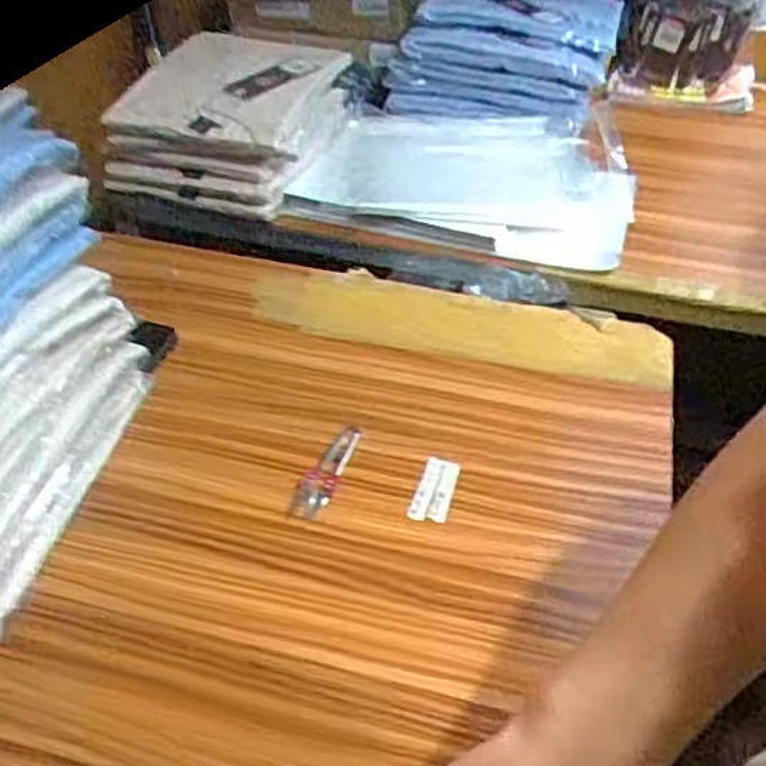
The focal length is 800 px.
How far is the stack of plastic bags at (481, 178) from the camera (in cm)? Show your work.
Endpoints: (286, 189), (623, 251)
True span ≈ 42.0 cm
Span in the image = sqrt((623 - 286)^2 + (251 - 189)^2) = 343 px
Depth = focal length * true span / span in the image = 800 * 42.0 / 343 = 98.0 cm
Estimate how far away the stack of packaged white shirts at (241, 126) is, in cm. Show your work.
Endpoints: (101, 118), (343, 118)
True span ≈ 29.8 cm
Span in the image = 343 - 101 = 242 px
Depth = focal length * true span / span in the image = 800 * 29.8 / 242 = 98.5 cm
